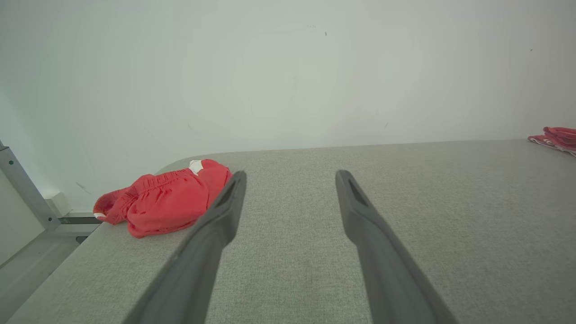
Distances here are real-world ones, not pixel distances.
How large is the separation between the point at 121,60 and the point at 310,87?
0.520m

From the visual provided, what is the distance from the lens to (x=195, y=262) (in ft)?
0.206

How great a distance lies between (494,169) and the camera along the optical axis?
0.354m

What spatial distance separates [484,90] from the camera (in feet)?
1.938

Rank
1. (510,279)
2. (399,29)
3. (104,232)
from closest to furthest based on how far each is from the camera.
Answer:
(510,279) < (104,232) < (399,29)

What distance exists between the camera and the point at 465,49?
0.548 m

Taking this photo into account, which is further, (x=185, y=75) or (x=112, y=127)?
(x=112, y=127)

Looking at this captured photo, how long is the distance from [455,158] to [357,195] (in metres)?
0.424

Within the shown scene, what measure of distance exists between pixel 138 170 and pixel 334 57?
27.86 inches

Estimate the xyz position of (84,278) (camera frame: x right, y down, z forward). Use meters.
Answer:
(-0.240, 0.127, 0.241)

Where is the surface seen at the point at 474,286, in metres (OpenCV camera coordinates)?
(0.176, 0.110, 0.197)

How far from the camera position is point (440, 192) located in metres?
0.308

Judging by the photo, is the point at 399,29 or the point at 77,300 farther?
the point at 399,29

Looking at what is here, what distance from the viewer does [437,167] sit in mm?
373

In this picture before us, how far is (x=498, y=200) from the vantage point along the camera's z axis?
0.940 ft

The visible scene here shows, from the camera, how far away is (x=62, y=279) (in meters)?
0.244

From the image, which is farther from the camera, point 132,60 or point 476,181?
point 132,60

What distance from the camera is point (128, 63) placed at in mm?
573

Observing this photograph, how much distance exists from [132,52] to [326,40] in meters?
0.512

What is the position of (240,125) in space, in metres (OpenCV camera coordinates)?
(-0.144, -0.136, 0.645)

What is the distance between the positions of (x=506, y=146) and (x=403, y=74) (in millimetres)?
291

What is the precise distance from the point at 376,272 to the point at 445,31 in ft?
2.321

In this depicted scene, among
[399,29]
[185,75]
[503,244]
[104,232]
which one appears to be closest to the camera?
[503,244]
